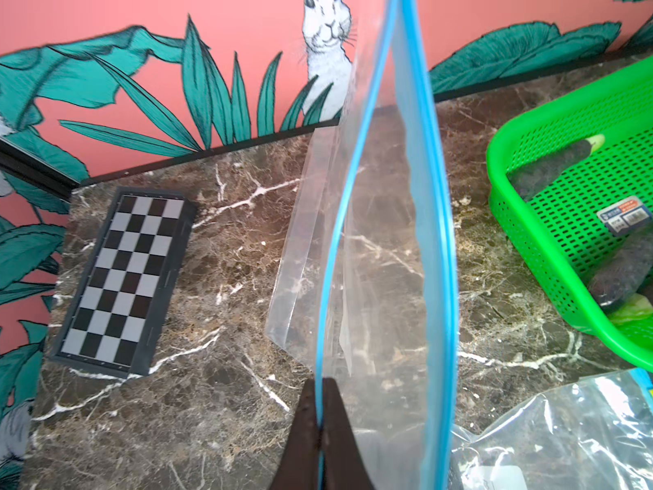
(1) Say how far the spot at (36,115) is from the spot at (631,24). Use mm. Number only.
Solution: 935
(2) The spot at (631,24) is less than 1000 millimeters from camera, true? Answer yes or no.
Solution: yes
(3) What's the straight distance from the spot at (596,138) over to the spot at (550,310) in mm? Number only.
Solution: 223
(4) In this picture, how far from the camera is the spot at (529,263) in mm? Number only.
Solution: 337
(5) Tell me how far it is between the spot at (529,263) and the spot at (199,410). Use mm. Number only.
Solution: 447
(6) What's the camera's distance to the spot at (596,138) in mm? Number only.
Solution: 365
